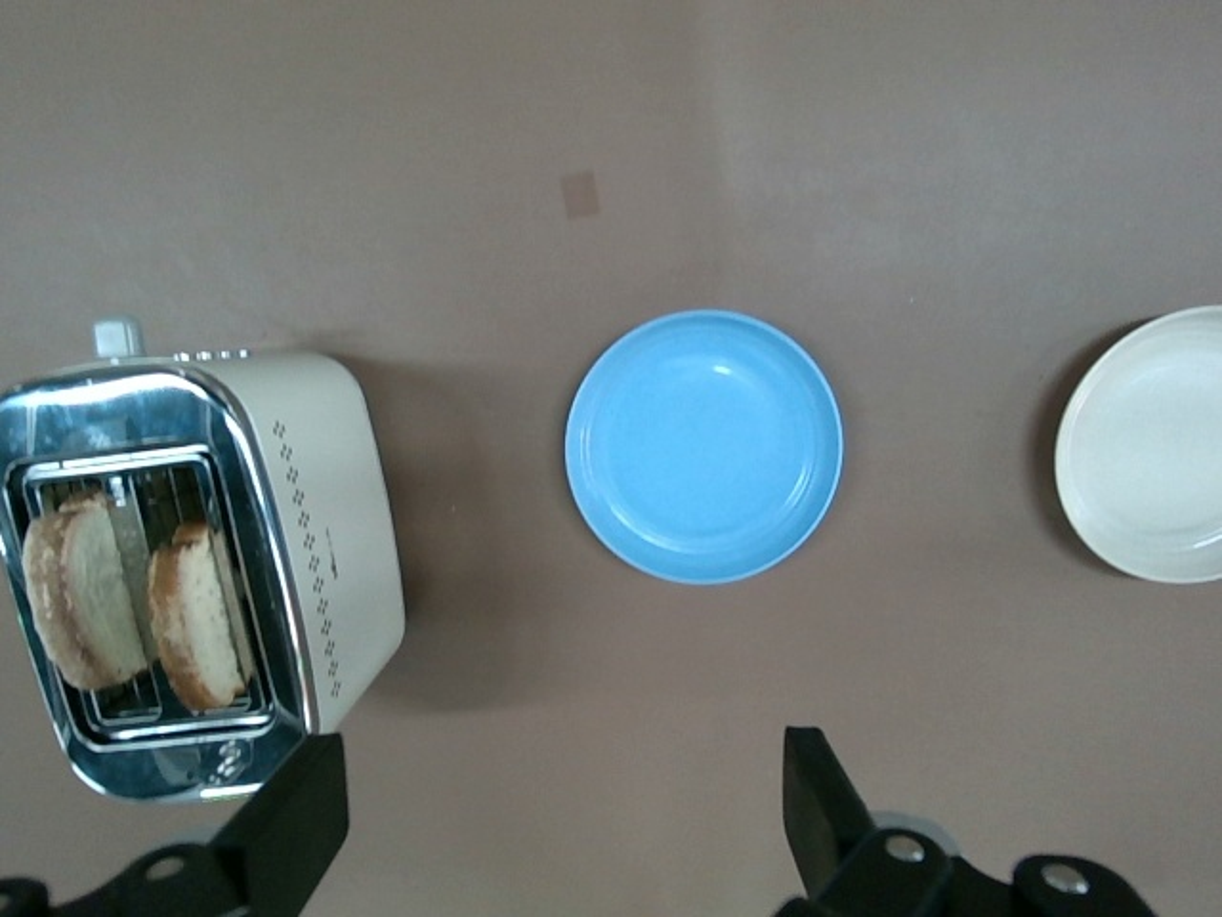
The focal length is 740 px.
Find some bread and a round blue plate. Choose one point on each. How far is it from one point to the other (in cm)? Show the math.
Bread: pixel (188, 612), depth ≈ 36.9 cm
Round blue plate: pixel (707, 434), depth ≈ 54.6 cm
Difference in the image plane ≈ 29.8 cm
Depth difference = 54.6 - 36.9 = 17.7 cm
Total distance = √(difference in the image plane² + depth difference²) = √(29.8² + 17.7²) = 34.7 cm
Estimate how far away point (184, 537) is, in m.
0.386
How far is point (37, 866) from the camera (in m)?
0.647
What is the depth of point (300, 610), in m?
0.412
